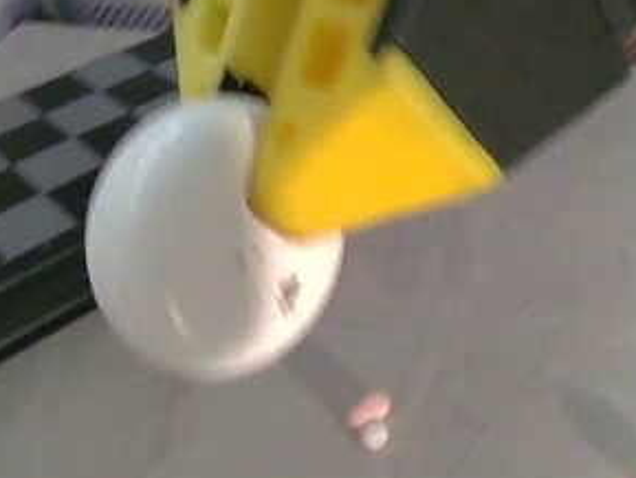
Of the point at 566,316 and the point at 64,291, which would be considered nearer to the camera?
the point at 566,316

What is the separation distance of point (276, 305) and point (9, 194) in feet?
1.22

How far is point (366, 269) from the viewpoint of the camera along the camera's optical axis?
1.529 feet

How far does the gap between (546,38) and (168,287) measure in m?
0.07

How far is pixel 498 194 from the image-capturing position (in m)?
0.51

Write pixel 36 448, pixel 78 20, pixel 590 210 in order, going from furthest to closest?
pixel 78 20
pixel 590 210
pixel 36 448

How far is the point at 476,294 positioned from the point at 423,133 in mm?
318

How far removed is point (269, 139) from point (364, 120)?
0.064 ft

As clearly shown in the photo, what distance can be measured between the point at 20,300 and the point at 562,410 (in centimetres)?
26.7

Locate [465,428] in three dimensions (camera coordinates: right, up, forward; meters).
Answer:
(0.065, -0.084, 0.374)

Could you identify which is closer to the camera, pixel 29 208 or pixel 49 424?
pixel 49 424

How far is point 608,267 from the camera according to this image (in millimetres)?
446

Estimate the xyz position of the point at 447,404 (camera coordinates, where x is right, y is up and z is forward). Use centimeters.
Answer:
(5.9, -7.5, 38.6)

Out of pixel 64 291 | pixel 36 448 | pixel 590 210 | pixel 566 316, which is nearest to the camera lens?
pixel 36 448

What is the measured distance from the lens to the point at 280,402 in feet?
1.31

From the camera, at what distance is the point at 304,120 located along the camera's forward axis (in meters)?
0.14

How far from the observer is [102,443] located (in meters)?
0.39

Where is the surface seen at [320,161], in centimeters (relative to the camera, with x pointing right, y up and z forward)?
(0.1, 1.2, 13.7)

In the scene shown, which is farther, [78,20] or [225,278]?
[78,20]

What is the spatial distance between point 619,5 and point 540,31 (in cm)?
2.6

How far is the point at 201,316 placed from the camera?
14.3 centimetres

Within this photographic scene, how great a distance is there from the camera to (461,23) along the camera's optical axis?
0.422ft

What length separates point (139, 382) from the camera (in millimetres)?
420
